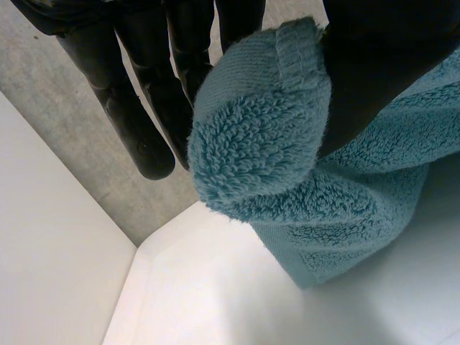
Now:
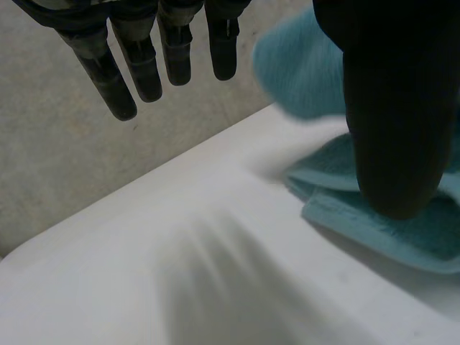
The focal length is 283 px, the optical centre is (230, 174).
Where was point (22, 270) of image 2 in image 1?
[158, 253]
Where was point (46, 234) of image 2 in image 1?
[169, 225]
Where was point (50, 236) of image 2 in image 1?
[173, 226]
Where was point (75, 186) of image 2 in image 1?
[187, 181]
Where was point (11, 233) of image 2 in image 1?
[141, 225]
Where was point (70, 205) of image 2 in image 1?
[184, 199]
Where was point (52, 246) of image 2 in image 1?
[177, 233]
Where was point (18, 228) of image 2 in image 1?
[146, 221]
